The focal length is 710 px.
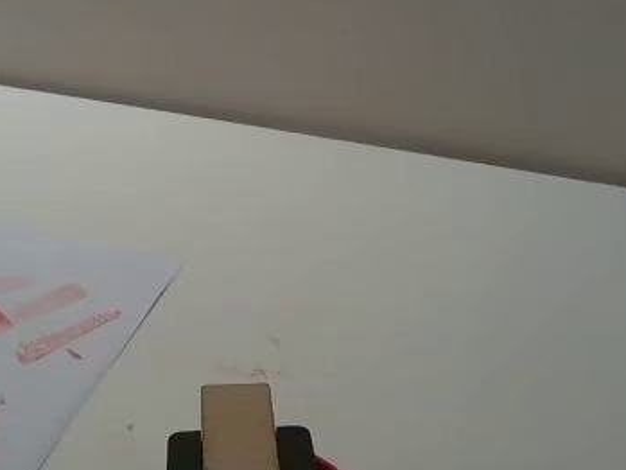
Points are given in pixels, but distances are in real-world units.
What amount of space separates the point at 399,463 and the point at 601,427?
73mm

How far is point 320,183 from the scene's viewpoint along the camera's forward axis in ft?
1.199

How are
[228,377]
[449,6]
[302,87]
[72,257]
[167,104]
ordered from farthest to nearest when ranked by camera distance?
[167,104], [302,87], [449,6], [72,257], [228,377]

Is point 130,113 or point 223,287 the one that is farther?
point 130,113

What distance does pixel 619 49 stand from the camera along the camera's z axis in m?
0.347

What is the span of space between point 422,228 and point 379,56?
10.0cm

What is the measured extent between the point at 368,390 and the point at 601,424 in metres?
0.078

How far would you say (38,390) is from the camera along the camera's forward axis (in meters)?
0.237

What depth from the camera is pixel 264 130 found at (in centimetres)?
40.9

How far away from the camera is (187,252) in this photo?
31.3 cm

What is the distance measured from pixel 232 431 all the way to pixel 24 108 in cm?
32.5

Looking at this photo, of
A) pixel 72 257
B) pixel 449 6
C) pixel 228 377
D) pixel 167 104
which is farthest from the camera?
pixel 167 104

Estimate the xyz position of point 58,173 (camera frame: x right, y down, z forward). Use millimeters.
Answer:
(-134, -33, 359)

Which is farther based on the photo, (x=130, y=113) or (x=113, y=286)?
(x=130, y=113)

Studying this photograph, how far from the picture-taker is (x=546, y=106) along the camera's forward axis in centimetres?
37.1

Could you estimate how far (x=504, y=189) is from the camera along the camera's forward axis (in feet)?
1.209

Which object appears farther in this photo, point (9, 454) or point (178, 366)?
point (178, 366)

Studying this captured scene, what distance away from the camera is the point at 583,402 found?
0.846 feet

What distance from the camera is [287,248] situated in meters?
0.321

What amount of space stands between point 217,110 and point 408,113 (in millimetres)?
111

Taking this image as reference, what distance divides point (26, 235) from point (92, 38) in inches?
6.17

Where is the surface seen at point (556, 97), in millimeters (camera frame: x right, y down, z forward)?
(118, -67, 367)

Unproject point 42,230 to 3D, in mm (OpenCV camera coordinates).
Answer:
(-126, -2, 317)
